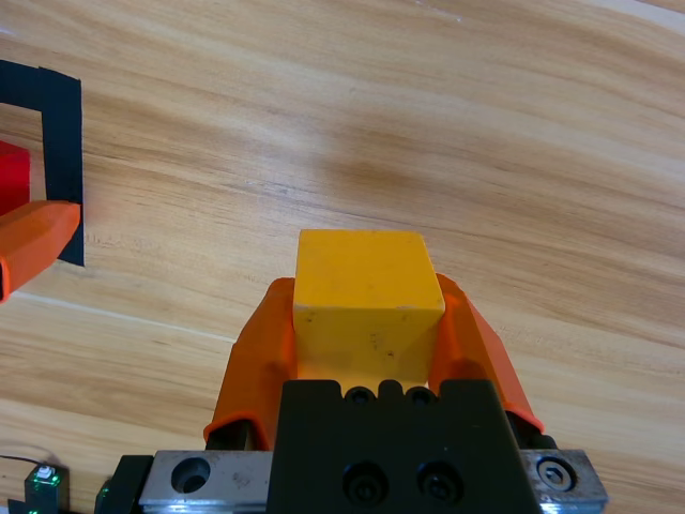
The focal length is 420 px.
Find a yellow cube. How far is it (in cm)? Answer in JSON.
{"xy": [367, 295], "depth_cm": 11.5}
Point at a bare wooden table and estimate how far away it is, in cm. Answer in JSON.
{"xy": [482, 130], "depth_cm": 20.4}
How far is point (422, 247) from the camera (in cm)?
13.3
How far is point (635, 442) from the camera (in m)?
0.289
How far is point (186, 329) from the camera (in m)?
0.259
